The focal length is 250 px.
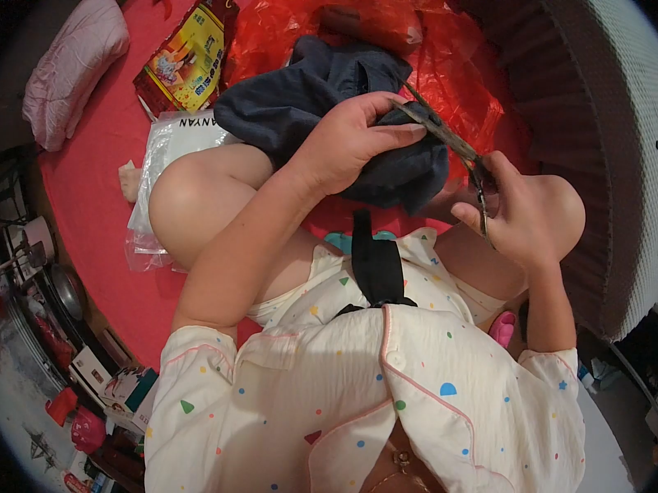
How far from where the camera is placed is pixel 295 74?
357 millimetres

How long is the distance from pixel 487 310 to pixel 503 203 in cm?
23.2

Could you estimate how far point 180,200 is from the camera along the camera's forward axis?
0.239 metres

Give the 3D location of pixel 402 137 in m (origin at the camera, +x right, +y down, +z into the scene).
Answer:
(0.064, -0.097, 0.202)

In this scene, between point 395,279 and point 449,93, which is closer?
point 395,279

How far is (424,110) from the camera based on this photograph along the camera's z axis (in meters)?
0.190

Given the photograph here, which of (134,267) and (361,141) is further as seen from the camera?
(134,267)

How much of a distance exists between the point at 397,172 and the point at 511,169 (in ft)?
0.427

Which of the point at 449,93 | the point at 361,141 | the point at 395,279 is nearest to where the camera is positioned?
the point at 361,141

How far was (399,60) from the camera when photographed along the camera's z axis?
1.664ft

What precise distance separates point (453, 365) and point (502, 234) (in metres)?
0.142

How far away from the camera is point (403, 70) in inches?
20.43

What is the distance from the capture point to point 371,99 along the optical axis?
206 millimetres

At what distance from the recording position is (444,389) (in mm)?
160

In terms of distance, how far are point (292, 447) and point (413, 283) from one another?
8.98 inches

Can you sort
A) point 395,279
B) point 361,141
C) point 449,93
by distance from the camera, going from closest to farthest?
point 361,141 → point 395,279 → point 449,93

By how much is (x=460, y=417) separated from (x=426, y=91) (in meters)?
0.726

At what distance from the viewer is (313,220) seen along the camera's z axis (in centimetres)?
71.9

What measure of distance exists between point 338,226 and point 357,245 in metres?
0.376

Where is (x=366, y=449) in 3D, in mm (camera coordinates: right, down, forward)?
(22, 128, 120)

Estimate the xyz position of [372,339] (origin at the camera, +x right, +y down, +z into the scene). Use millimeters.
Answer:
(33, 72, 186)

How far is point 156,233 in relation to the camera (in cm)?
25.2
